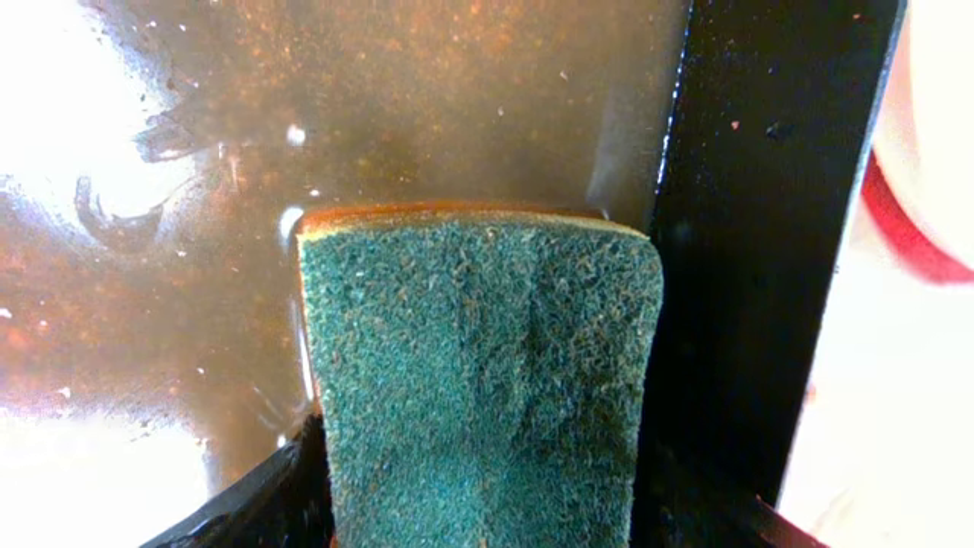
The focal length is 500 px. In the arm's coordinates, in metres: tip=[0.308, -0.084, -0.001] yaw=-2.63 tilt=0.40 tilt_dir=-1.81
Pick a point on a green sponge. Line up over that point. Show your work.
Green sponge: pixel (480, 379)
Where the gripper would land: (483, 450)
Offset right in the image ≈ -0.006 m
Offset up in the image ≈ 0.020 m
Image right, in the arm's axes = (cos(yaw), sin(yaw)) = (cos(-2.63), sin(-2.63)) = (-0.872, -0.490)
Image up, in the arm's axes = (-sin(yaw), cos(yaw)) = (0.490, -0.872)
Move = offset right × image right + offset up × image up = -0.006 × (-0.872, -0.490) + 0.020 × (0.490, -0.872) = (0.015, -0.015) m
Target = tip + move = (0.308, -0.084) + (0.015, -0.015) = (0.323, -0.099) m
Distance to move = √(0.015² + (-0.015)²) = 0.021 m
Lined up already (within 0.02 m)? 0.021 ≥ 0.02, so no
